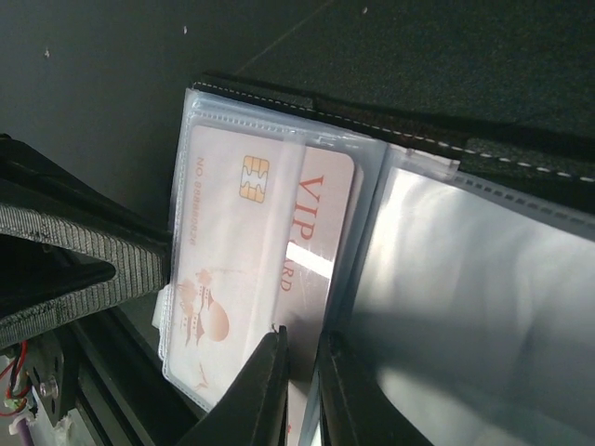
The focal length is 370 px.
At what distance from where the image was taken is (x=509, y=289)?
6.8cm

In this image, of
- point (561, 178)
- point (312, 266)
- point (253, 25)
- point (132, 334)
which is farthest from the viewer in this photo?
point (132, 334)

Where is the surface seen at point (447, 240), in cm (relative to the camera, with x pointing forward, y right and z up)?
(7.4, 3.1, -0.3)

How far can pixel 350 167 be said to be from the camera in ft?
0.270

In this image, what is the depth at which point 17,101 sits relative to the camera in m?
0.286

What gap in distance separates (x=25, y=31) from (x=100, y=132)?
148 millimetres

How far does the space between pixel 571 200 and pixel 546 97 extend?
0.019 meters

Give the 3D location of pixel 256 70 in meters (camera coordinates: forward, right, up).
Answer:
(0.112, -0.012, 0.047)

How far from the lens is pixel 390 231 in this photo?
3.22 inches

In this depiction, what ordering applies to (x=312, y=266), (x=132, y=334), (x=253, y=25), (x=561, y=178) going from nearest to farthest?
(x=561, y=178) < (x=312, y=266) < (x=253, y=25) < (x=132, y=334)

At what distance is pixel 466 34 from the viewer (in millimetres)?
73

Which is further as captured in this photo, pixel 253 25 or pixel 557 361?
pixel 253 25

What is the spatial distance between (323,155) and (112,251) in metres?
0.073

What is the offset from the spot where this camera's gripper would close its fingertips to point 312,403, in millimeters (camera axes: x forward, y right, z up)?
(0, 2, -14)

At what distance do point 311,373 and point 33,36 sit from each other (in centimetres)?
29.2

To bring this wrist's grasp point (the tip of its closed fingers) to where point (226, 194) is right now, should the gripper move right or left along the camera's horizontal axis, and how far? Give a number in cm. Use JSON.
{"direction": "left", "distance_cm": 2.2}

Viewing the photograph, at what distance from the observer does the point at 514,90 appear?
0.068 metres

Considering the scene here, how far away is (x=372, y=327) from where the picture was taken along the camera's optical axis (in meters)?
0.087

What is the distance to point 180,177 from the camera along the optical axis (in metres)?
0.119

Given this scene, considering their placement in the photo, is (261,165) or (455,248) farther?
(261,165)

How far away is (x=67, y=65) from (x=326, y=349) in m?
0.227

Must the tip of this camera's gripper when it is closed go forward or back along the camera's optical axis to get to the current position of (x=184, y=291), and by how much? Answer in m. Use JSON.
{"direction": "forward", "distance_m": 0.027}

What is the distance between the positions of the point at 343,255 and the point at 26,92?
0.297 metres

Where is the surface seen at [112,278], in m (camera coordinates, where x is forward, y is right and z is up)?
(0.116, -0.058, -0.017)

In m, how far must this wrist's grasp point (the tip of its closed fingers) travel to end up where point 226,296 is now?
0.029

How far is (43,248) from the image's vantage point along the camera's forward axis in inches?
5.51
